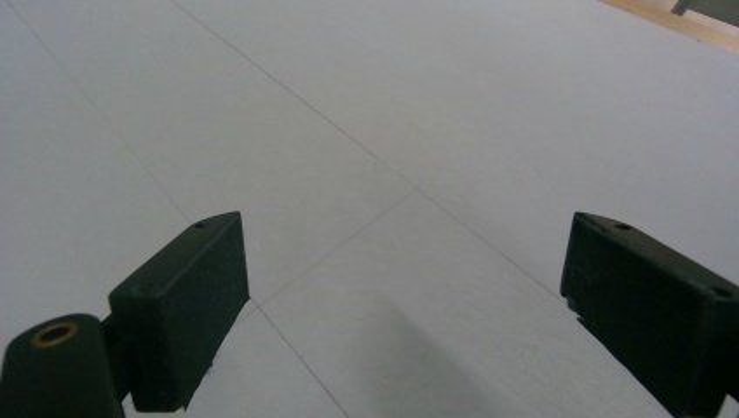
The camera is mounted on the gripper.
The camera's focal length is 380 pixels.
(1) Determine whether the spot at <464, 263> or the spot at <699, 79> is closer to the camera. Answer in a sentence.
Solution: Of the spot at <464, 263> and the spot at <699, 79>, nearest the camera position is the spot at <464, 263>.
(2) nearer the camera? the spot at <379, 239> or the spot at <218, 86>
Answer in a sentence.
Solution: Looking at the spot at <379, 239> and the spot at <218, 86>, what sits nearer the lens is the spot at <379, 239>.
(3) Looking at this photo, what's the depth of the spot at <417, 194> (centimeters)? Answer in a sentence.
Solution: From the lens, the spot at <417, 194> is about 18.9 cm away.
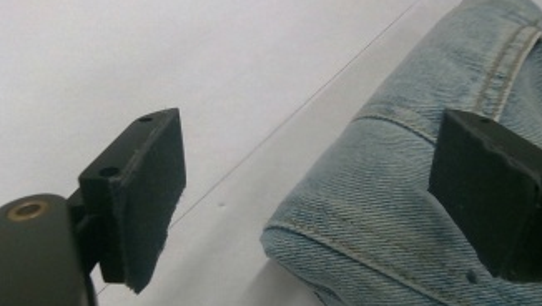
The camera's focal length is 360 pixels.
(4) nearer the camera? the spot at <205, 83> or the spot at <473, 173>
Answer in a sentence.
Solution: Looking at the spot at <205, 83> and the spot at <473, 173>, what sits nearer the lens is the spot at <473, 173>.
(5) Looking at this photo, what's the depth of the spot at <321, 35> (centimeters)? Answer in a sentence.
Solution: From the lens, the spot at <321, 35> is about 21.1 cm away.
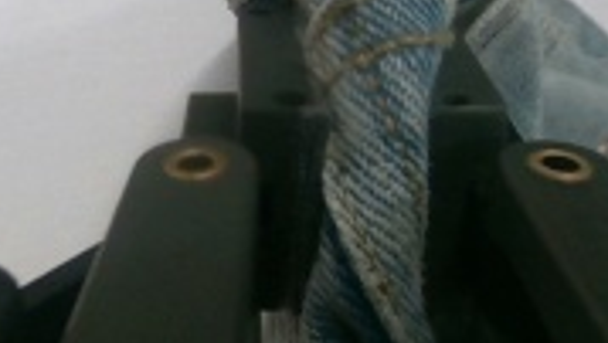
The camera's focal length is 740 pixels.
(6) nearer the camera? the spot at <439, 11> or the spot at <52, 168>
Answer in a sentence.
Solution: Looking at the spot at <439, 11> and the spot at <52, 168>, what sits nearer the lens is the spot at <439, 11>.
(7) Looking at this photo, what's the depth of the spot at <314, 269> (centimeters)? Answer in a sentence.
Solution: From the lens, the spot at <314, 269> is about 9.3 cm away.
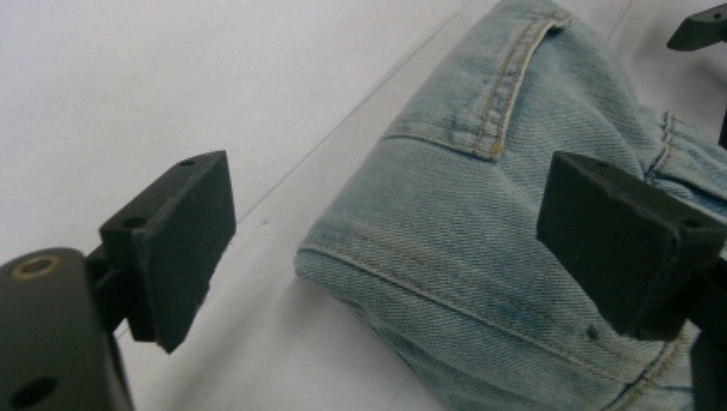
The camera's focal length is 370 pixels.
(8) nearer the camera? the spot at <216, 240> or the spot at <390, 206>
Answer in a sentence.
Solution: Looking at the spot at <216, 240> and the spot at <390, 206>, what sits nearer the lens is the spot at <216, 240>.
(9) Looking at this photo, what's the depth of the spot at <247, 362> (centimeters)? Answer in a sentence.
Solution: From the lens, the spot at <247, 362> is about 13.5 cm away.
